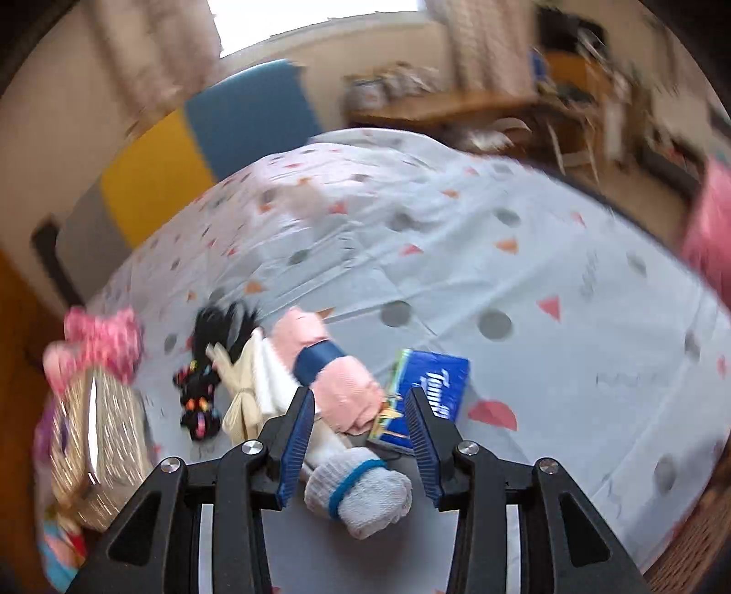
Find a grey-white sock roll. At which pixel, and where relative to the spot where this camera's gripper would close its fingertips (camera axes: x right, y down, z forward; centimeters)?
(361,496), offset (0.0, 6.1, 0.4)

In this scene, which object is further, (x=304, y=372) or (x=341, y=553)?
(x=304, y=372)

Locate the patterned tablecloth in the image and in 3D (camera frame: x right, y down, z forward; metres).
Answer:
(548, 274), at (0.192, -0.045, 0.234)

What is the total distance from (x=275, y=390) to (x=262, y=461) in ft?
0.450

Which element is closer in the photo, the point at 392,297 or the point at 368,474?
the point at 368,474

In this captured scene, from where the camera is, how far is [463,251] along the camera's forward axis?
28.5 centimetres

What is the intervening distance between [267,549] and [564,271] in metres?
0.369

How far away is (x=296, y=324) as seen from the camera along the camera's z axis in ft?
0.777

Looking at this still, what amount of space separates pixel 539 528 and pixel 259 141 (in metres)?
0.946

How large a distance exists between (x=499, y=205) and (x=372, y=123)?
0.692m

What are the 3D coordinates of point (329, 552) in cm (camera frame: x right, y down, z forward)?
(-2.1, 16.4, 14.7)

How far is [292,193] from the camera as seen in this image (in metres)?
0.421

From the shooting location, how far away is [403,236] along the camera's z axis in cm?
32.3

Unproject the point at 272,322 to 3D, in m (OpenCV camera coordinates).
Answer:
(-0.098, 0.003, 0.306)

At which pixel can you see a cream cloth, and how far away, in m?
(249, 389), 0.215 m

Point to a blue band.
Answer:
(318, 360)

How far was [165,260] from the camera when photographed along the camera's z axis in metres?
0.534

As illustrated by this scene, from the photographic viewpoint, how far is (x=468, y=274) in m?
0.264

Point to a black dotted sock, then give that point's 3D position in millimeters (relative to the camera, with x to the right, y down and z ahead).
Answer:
(201,393), at (-157, 74, 242)

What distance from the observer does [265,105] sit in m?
0.642

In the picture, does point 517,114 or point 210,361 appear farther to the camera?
point 517,114

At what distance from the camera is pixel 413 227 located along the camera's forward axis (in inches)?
12.93

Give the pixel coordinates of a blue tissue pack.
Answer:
(431, 391)
